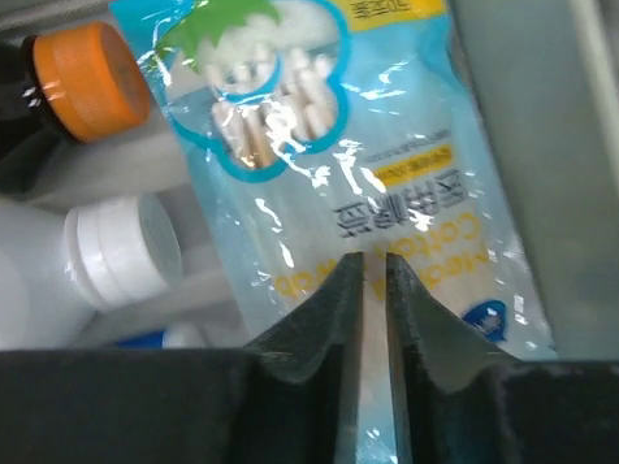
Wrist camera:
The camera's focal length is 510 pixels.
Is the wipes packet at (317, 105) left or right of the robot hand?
For alignment with the wipes packet at (317, 105), the direction of travel is left.
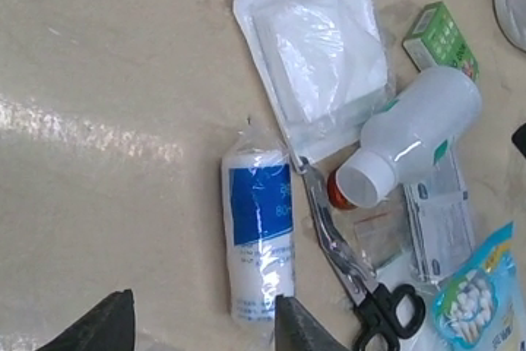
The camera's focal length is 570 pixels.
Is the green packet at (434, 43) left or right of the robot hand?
For alignment with the green packet at (434, 43), the direction of travel is right.
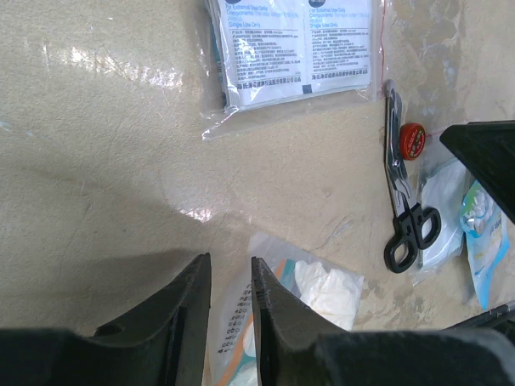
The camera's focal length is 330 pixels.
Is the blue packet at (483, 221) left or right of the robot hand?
For alignment with the blue packet at (483, 221), the direction of travel is right.
